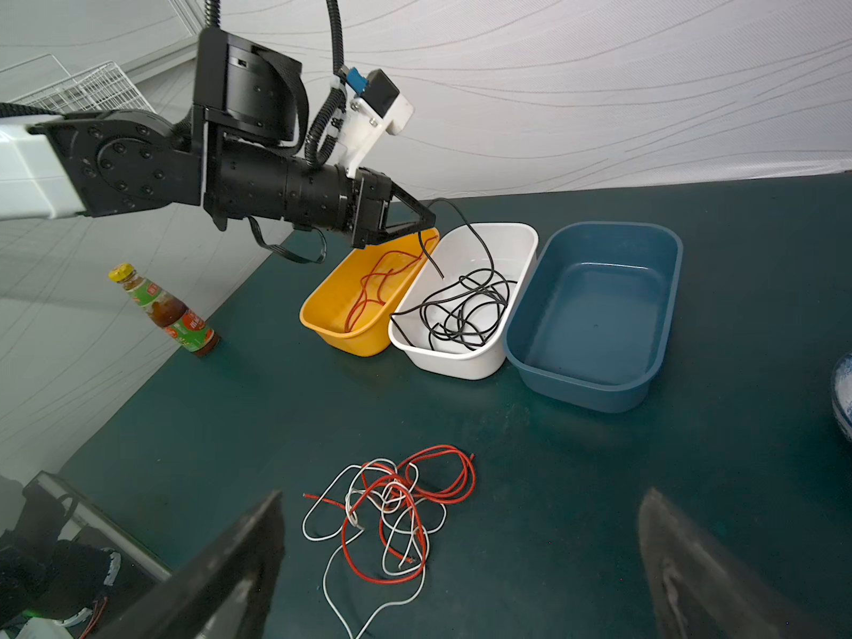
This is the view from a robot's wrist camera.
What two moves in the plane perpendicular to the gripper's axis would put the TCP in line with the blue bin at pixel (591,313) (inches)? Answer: right 6.8 inches, then down 5.2 inches
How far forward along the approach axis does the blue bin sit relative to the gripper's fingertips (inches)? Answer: 14.0 inches
